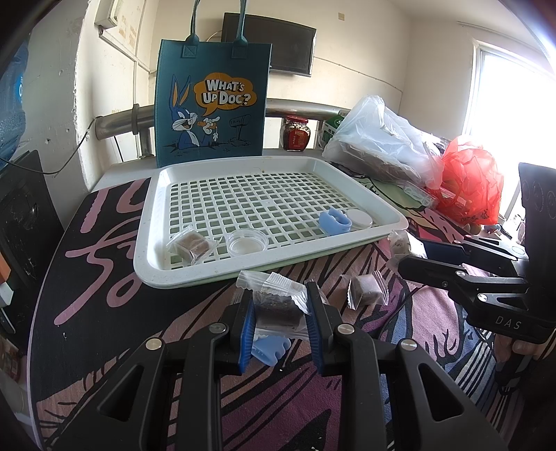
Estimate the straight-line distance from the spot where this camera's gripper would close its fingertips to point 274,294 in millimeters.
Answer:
37

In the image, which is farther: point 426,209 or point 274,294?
point 426,209

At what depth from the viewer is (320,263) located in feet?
0.723

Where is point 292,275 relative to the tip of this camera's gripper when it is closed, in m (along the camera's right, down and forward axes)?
(0.013, 0.006, 0.073)

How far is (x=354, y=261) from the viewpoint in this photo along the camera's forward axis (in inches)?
8.98

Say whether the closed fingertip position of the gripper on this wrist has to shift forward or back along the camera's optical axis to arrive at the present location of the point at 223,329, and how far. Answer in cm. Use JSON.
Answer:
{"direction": "back", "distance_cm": 5.3}

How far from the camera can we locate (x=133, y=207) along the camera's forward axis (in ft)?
0.859

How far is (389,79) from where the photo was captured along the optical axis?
1662 millimetres

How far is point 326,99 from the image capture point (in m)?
1.616

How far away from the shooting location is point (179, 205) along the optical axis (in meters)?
0.260

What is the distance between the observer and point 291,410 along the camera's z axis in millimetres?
102

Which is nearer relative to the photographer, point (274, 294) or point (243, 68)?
point (274, 294)

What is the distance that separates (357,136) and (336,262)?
40.4cm

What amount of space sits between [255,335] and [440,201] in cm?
47.1

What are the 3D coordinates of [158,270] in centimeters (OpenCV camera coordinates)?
(-9.1, 2.8, 14.1)

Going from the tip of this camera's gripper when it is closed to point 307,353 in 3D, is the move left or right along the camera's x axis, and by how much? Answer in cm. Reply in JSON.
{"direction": "right", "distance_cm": 2.1}

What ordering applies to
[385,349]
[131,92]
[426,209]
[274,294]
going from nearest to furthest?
[385,349]
[274,294]
[426,209]
[131,92]

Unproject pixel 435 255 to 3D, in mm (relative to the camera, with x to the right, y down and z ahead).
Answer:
(133, 20, 145)

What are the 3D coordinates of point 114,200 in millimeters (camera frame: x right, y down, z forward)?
(-269, -52, 269)

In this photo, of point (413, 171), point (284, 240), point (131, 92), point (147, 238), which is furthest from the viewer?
point (131, 92)

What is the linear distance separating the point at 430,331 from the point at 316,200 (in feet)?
0.759

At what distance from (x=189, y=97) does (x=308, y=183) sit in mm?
316

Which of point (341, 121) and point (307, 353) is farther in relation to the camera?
point (341, 121)

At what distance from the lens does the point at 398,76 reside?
1660mm

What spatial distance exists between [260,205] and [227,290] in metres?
0.136

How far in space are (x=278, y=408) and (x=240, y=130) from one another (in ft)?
1.638

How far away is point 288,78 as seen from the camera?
4.557 ft
